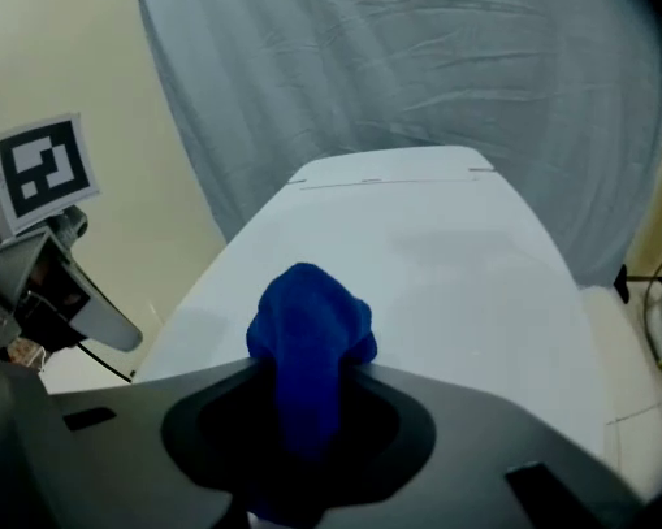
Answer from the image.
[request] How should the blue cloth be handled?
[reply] Grip a bunched fold firmly.
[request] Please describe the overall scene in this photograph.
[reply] A gripper holds a bunched blue cloth in front of a smooth white surface that narrows towards its far end. A pale blue-grey fabric sheet hangs behind the surface, beside a cream-coloured wall. On the left stands a grey device with a black-and-white square marker mounted above it.
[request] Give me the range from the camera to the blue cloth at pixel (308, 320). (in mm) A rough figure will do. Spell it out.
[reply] Ninety-seven millimetres.
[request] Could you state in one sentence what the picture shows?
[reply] The picture shows a close view from a gripper with a blue cloth at its centre, facing a white surface with a grey fabric curtain behind it.
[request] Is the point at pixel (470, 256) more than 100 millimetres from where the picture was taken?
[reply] Yes.
